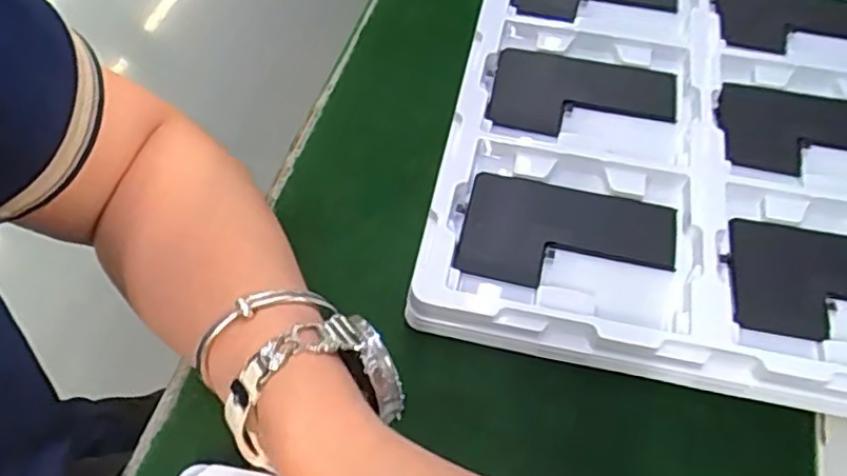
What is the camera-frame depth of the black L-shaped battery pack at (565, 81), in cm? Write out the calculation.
Edges: (493, 83), (675, 113)
Physical size across the line of sight ≈ 10.8 cm
Size in pixels = √((675 − 493)² + (113 − 83)²) = 184 px
Focal length ≈ 680 px
Distance from the camera = focal length × physical size / size in pixels = 680 × 10.8 / 184 = 39.9 cm
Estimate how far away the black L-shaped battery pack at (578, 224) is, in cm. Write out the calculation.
Edges: (462, 222), (674, 265)
Physical size across the line of sight ≈ 11.0 cm
Size in pixels = √((674 − 462)² + (265 − 222)²) = 216 px
Distance from the camera = focal length × physical size / size in pixels = 680 × 11.0 / 216 = 34.6 cm
